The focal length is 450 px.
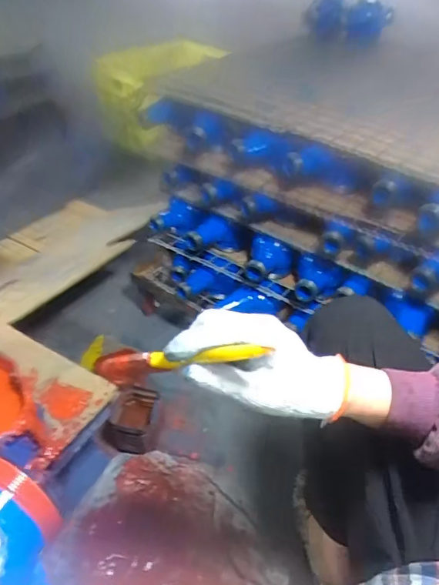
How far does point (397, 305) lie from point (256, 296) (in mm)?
262

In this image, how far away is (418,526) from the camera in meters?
0.439

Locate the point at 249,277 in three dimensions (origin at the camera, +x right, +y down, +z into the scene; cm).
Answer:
(5.6, -2.8, 85.1)

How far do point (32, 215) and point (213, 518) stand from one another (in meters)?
1.006

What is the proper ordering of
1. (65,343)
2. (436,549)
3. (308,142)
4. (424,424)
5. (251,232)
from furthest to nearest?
1. (65,343)
2. (251,232)
3. (308,142)
4. (436,549)
5. (424,424)

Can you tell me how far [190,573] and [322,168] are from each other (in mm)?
640

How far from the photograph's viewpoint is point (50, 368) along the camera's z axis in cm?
66.4

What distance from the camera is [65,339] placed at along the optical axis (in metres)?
1.070

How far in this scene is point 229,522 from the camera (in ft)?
2.390

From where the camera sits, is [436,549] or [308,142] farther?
[308,142]

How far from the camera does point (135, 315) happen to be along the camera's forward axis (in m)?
1.104

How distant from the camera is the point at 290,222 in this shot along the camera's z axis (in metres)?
0.797

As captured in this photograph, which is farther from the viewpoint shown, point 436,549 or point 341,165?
point 341,165

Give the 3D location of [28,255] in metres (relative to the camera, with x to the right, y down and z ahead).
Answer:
(-0.520, -0.101, 1.225)

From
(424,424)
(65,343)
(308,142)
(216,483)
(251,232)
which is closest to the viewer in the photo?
(424,424)

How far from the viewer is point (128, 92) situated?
2.920 feet

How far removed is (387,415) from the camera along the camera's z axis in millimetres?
376

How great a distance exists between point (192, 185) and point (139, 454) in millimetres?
502

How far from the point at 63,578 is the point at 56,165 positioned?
0.960 m

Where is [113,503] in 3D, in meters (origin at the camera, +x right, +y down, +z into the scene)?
(-0.174, 0.347, 0.743)

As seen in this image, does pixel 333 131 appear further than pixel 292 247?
No

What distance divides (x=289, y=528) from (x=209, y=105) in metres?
0.691

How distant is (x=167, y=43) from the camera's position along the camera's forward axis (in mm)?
705
